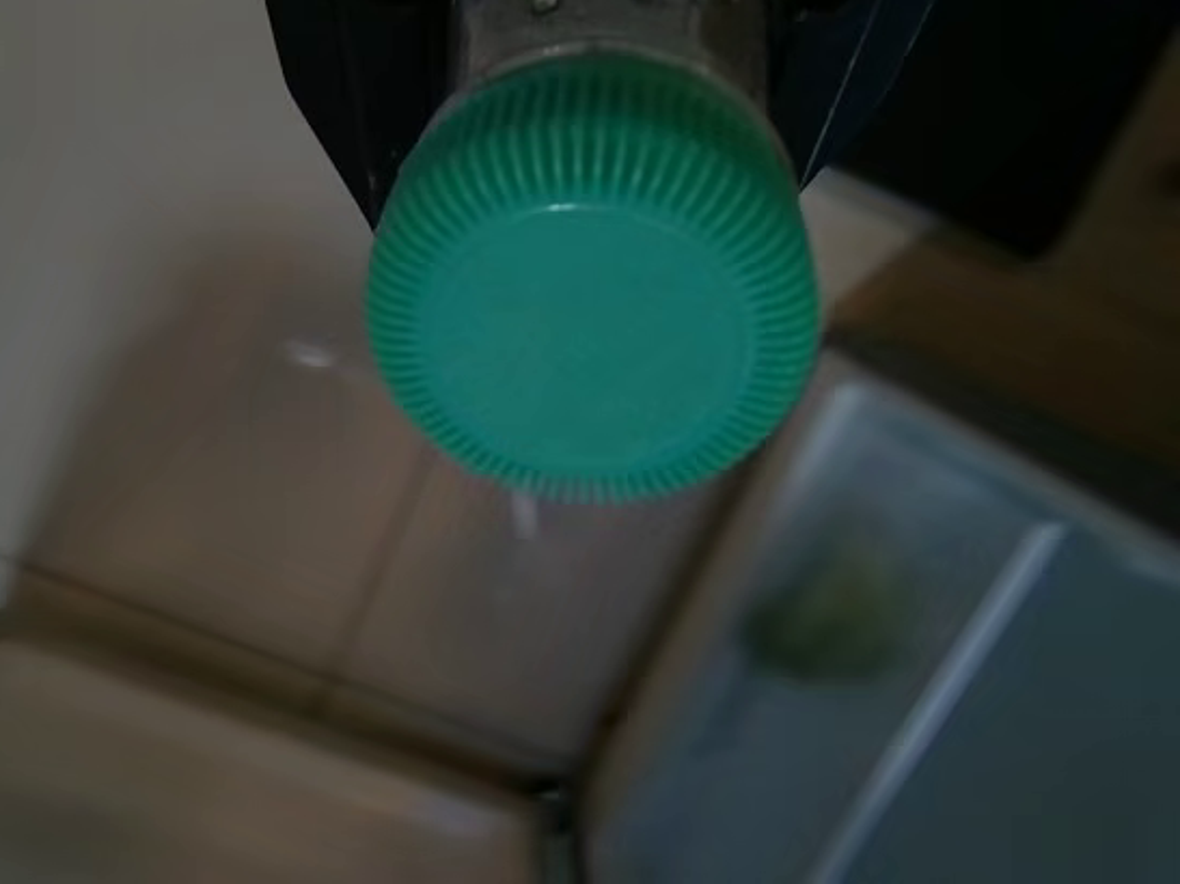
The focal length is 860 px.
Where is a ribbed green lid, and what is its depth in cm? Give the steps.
Position in the image: (592, 292)
Opposite edges: (369, 274), (812, 274)
Apparent span = 812 - 369 = 443 px
True span ≈ 3.2 cm
Distance from the camera = focal length * true span / apparent span = 860 * 3.2 / 443 = 6.2 cm
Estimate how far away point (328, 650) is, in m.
0.703
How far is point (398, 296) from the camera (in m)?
0.064
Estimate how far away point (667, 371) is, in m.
0.064
